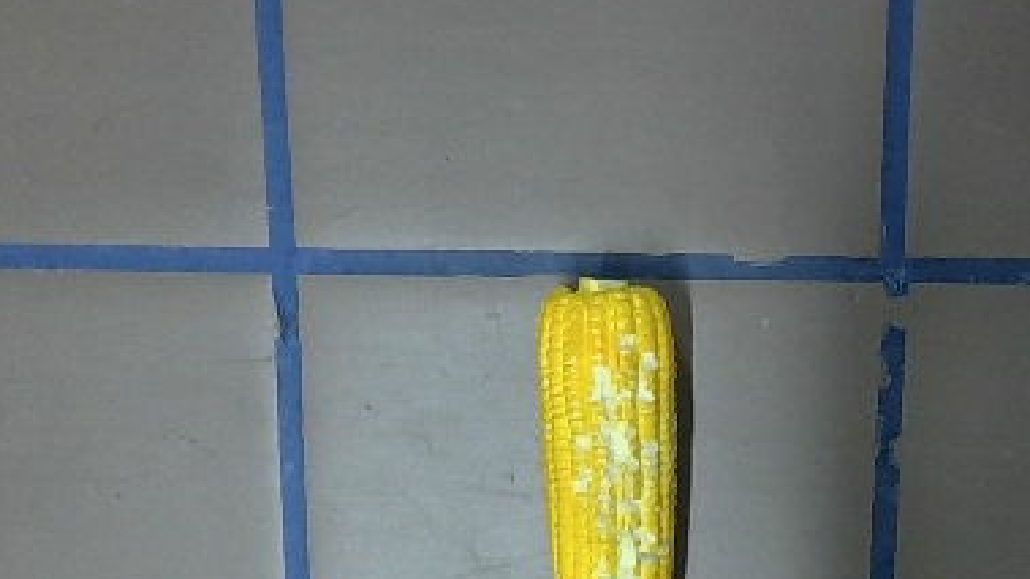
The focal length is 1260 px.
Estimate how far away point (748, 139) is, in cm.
47.8
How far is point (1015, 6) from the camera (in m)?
0.47
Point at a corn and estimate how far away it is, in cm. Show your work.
Pixel: (610, 428)
Endpoints: (549, 514), (671, 509)
Size in pixels = √((671 − 549)² + (514 − 509)²) = 122 px
Actual size ≈ 4.5 cm
Depth = focal length × actual size / size in pixels = 1260 × 4.5 / 122 = 46.5 cm
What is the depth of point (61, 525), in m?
0.51
